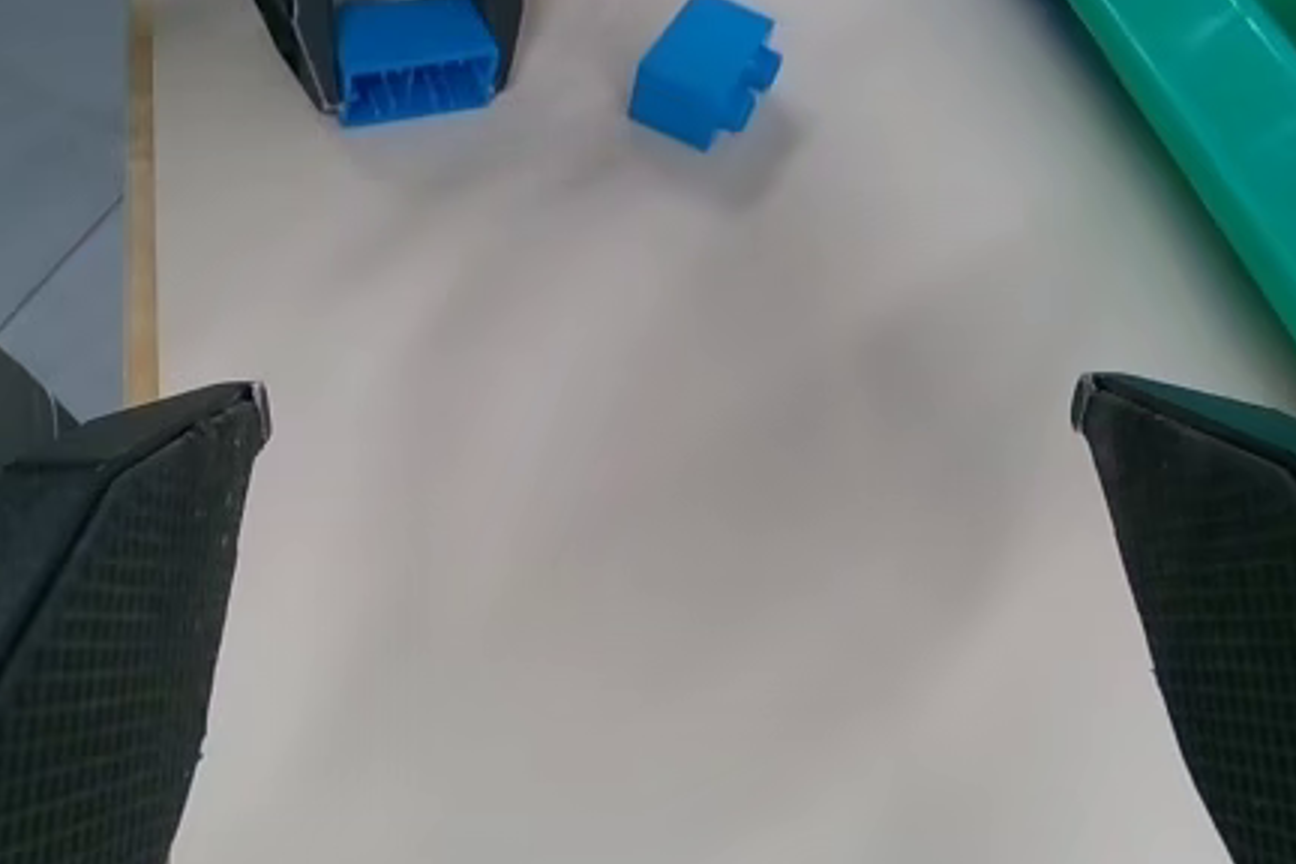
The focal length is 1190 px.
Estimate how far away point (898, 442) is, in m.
0.215
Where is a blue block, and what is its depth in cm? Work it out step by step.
Location: (415, 55)
Opposite edges: (339, 65), (500, 53)
Apparent size = √((500 - 339)² + (65 - 53)²) = 161 px
Actual size ≈ 3.2 cm
Distance from the camera = focal length · actual size / apparent size = 1190 · 3.2 / 161 = 23.7 cm
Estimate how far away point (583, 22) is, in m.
0.275
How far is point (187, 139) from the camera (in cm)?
23.6
